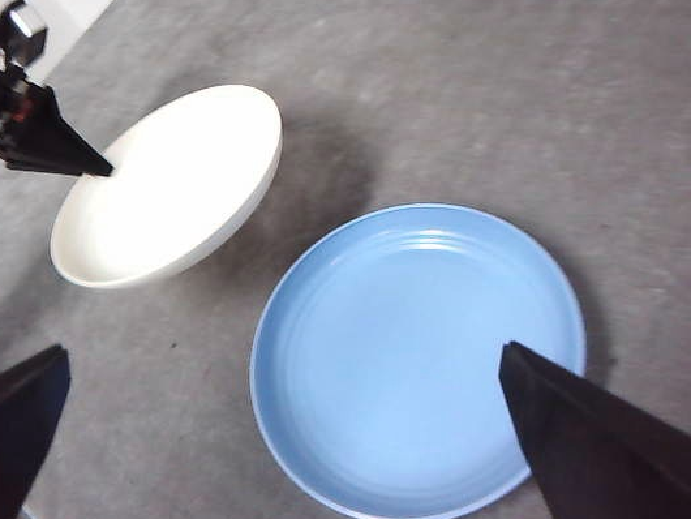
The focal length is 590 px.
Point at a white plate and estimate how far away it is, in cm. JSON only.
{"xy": [170, 185], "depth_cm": 47.8}
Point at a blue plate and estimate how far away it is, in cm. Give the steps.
Position in the image: (417, 360)
Edges: (333, 508), (492, 215)
Size in pixels = sqrt((492 - 333)^2 + (508 - 215)^2) = 333 px
Real size: about 19.5 cm
Distance = focal length * real size / size in pixels = 590 * 19.5 / 333 = 34.5 cm
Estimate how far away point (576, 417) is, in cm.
9.4
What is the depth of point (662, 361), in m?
0.31
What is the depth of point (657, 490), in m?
0.08
